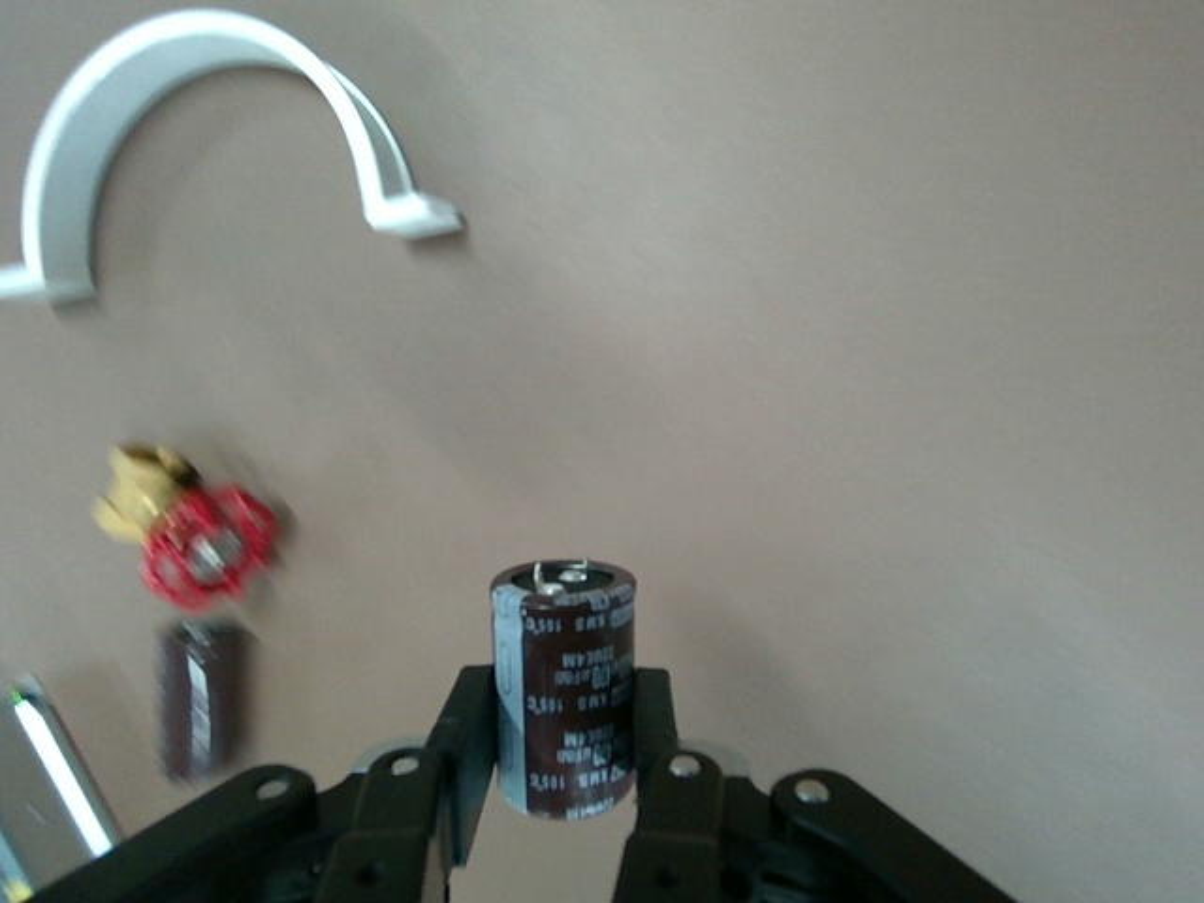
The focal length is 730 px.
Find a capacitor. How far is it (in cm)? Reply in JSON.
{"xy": [561, 691], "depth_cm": 14.1}
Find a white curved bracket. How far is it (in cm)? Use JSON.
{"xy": [125, 91], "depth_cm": 29.5}
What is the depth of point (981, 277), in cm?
24.8
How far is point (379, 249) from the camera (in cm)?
29.0
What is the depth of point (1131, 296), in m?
0.24
